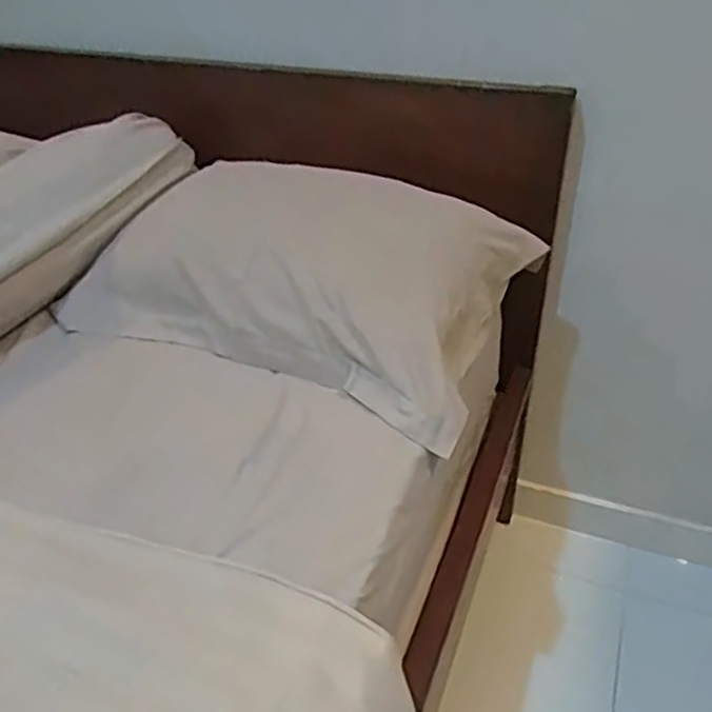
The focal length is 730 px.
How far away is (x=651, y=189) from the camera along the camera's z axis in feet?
4.388

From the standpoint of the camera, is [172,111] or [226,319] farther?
[172,111]

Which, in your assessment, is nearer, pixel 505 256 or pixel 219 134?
pixel 505 256

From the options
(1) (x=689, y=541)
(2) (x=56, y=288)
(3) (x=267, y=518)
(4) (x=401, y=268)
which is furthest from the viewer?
(1) (x=689, y=541)

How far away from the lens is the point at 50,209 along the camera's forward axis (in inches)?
45.35

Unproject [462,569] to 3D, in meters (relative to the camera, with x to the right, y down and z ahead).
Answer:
(0.157, 0.313, 1.066)

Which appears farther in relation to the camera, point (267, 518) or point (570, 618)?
point (570, 618)

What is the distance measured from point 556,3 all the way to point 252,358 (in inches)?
30.03

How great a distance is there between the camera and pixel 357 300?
3.218 feet

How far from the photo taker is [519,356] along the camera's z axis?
1.397 m

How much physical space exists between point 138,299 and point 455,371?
0.494m

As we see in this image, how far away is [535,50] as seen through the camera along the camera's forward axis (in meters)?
1.247

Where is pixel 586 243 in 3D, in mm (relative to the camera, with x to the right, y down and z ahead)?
(439, -214, 1385)

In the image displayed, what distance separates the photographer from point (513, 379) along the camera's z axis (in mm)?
1388

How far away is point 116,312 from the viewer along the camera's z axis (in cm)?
110.7

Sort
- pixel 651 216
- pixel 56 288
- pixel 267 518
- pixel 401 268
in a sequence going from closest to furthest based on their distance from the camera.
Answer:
pixel 267 518 < pixel 401 268 < pixel 56 288 < pixel 651 216

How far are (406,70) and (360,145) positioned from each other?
0.905 ft

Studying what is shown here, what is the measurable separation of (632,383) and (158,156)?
3.428 feet

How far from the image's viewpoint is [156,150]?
1.339 m

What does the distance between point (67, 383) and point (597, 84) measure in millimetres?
984

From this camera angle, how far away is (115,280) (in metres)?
1.133

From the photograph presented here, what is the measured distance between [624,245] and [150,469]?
0.981m

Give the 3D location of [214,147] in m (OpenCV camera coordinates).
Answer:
(-0.286, -0.420, 1.466)
